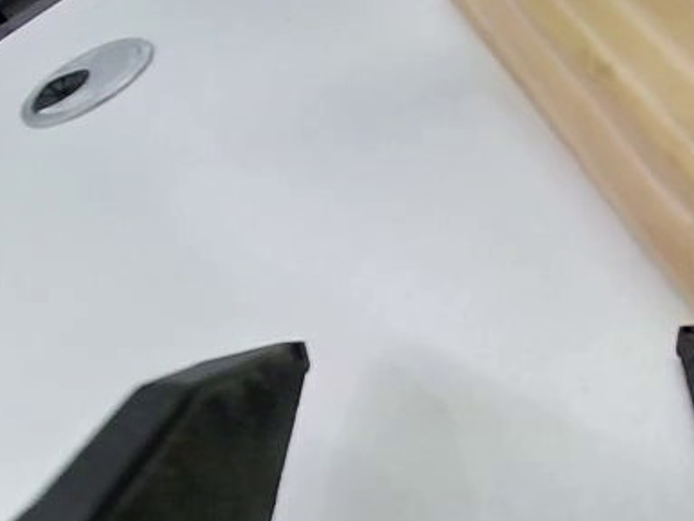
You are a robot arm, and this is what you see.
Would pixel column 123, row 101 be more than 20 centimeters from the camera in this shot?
Yes
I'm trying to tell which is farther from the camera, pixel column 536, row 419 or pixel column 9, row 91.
pixel column 9, row 91
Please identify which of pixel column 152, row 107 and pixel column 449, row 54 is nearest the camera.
Pixel column 449, row 54 is closest.
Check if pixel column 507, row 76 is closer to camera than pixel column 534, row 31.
No
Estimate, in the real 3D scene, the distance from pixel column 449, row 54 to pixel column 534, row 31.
approx 5.0 centimeters
